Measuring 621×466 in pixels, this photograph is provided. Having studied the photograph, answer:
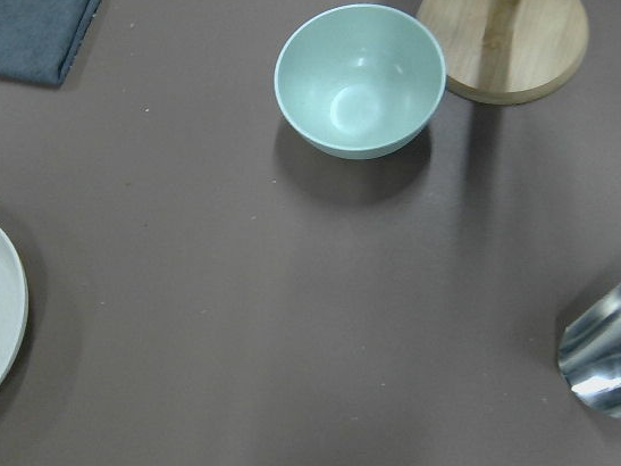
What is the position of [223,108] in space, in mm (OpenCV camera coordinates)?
(-79, -113, 482)

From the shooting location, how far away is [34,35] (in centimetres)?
53.0

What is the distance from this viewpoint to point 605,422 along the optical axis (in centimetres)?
35.6

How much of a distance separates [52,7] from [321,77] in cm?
29.7

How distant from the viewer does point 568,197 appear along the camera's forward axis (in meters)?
0.409

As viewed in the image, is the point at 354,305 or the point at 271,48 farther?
the point at 271,48

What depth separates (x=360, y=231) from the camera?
426 millimetres

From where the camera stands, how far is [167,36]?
0.517 metres

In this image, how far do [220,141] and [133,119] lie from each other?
8.9 cm

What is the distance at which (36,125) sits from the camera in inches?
19.91

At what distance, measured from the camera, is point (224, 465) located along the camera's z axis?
1.264 ft

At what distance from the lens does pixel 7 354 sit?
0.432m

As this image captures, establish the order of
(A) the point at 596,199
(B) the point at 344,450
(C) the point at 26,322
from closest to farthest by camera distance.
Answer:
(B) the point at 344,450 < (A) the point at 596,199 < (C) the point at 26,322

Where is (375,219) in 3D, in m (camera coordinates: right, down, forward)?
(0.053, -0.011, 0.427)

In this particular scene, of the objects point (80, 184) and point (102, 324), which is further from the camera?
point (80, 184)

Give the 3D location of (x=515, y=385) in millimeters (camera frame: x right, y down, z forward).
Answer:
(148, 110, 372)

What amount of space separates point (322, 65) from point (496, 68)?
0.148 m

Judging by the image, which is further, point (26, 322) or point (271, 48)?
point (271, 48)

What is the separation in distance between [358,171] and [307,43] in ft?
0.372

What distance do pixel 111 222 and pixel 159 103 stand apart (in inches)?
4.68

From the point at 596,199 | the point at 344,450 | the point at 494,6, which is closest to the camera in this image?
the point at 344,450

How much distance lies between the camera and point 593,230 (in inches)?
15.68

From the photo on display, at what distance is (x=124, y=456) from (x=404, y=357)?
223 millimetres
